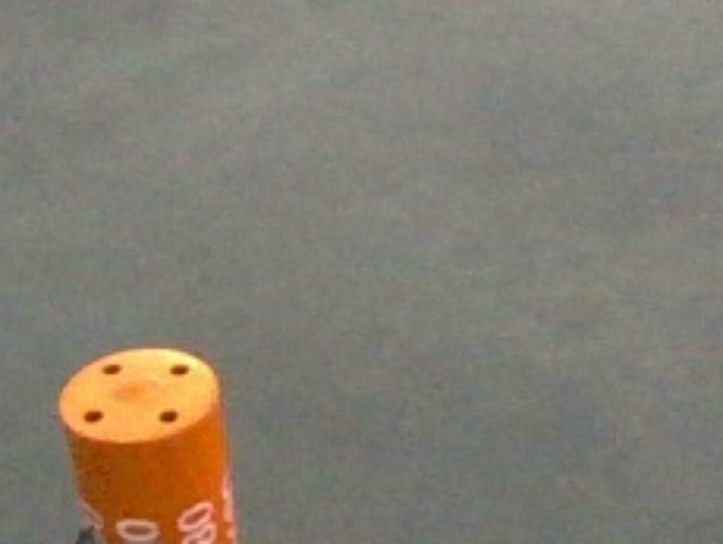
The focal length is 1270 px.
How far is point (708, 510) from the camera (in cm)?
44.3
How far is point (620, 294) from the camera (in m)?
0.57
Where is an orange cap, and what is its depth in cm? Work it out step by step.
Position in the image: (155, 492)
Endpoints: (82, 504), (231, 479)
Size in the image = √((231 − 82)² + (504 − 479)²) = 151 px
Actual size ≈ 4.2 cm
Distance = focal length × actual size / size in the image = 1270 × 4.2 / 151 = 35.3 cm
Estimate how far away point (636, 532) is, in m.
0.43
